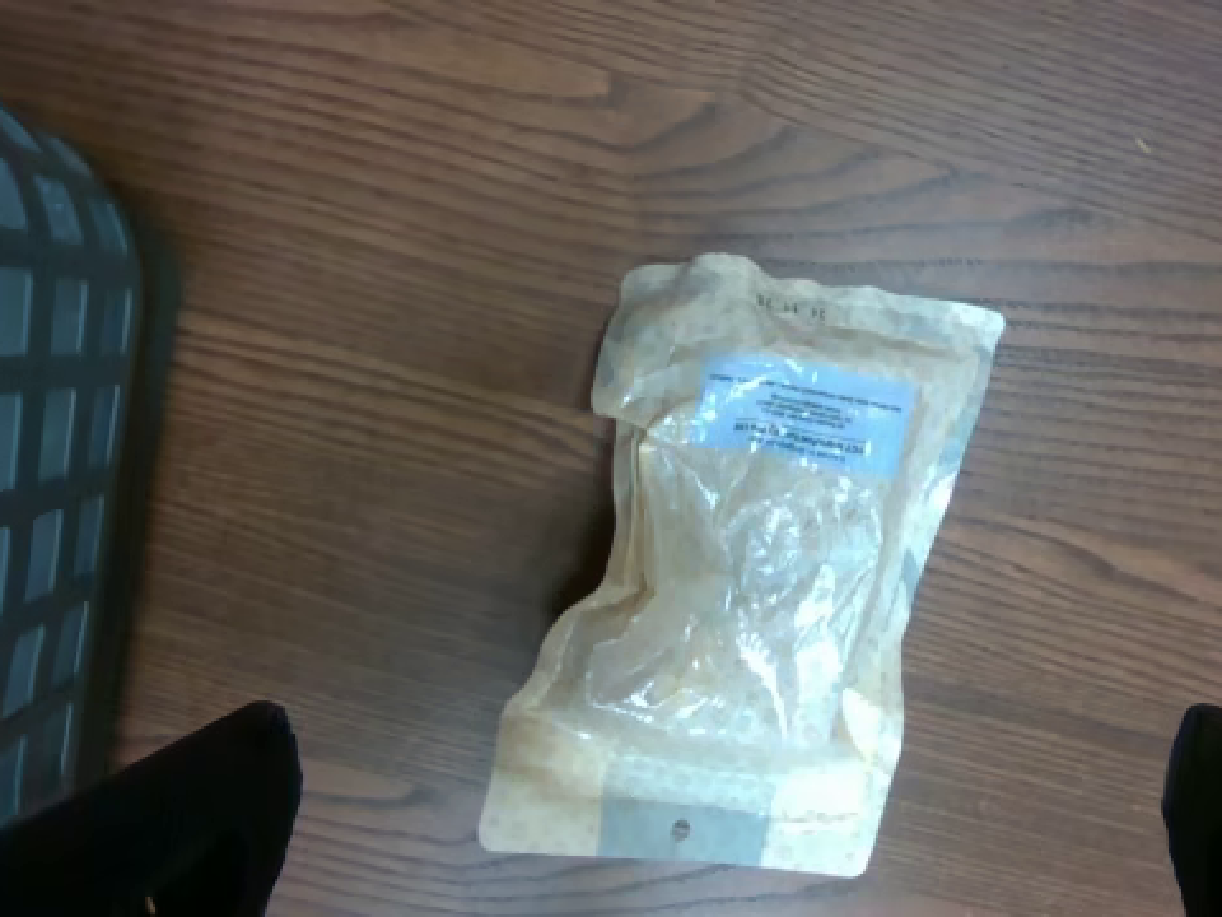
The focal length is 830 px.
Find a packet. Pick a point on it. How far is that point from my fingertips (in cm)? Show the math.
Where the fingertips would meet: at (711, 754), depth ≈ 9.5 cm
Packet: at (701, 722), depth ≈ 29.4 cm
Forward = object depth - fingertip depth = 29.4 - 9.5 = 19.9 cm
Right of the fingertips ≈ -0.6 cm
Down from the fingertips ≈ 5.9 cm
Total distance = sqrt(forward^2 + right^2 + down^2) = sqrt(19.9^2 + (-0.6)^2 + 5.9^2) = 20.8 cm
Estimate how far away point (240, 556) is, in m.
0.321
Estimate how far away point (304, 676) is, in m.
0.328
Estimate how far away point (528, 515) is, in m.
0.321
